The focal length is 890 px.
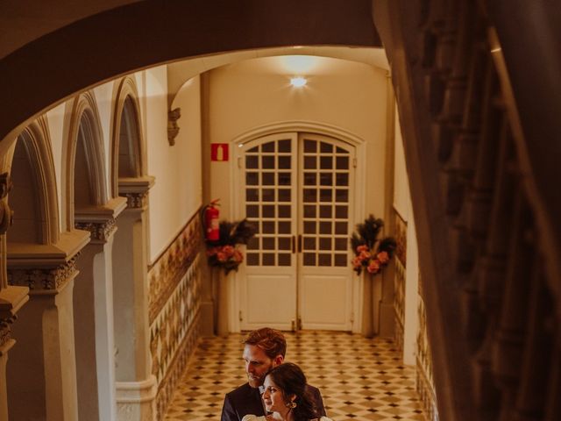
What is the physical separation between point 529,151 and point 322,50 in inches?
365

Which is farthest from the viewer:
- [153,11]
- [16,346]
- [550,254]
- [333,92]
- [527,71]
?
[333,92]

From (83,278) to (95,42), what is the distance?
3.05 meters

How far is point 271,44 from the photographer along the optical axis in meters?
4.39

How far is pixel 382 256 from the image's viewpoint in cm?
1303

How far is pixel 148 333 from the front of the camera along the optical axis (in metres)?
9.10

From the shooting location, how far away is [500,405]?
1.97 metres

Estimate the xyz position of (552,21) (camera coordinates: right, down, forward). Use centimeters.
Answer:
(66, -46, 217)

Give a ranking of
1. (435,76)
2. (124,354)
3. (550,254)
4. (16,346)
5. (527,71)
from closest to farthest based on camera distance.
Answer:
(550,254), (527,71), (435,76), (16,346), (124,354)

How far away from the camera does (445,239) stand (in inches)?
92.8

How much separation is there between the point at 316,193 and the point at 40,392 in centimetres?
844

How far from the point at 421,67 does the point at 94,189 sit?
4803 millimetres

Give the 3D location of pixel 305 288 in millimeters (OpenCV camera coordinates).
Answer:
(386, 1213, 13805)

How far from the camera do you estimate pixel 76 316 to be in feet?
22.9

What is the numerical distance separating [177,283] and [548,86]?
31.9ft

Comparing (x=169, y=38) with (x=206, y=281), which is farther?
(x=206, y=281)

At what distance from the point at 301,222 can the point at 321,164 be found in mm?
937

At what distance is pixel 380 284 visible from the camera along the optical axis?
13.4 metres

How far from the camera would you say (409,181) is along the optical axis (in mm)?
2738

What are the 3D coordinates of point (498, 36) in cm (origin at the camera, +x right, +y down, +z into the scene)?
(50, -40, 204)

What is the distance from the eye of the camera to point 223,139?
13297 millimetres

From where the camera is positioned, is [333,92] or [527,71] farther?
[333,92]
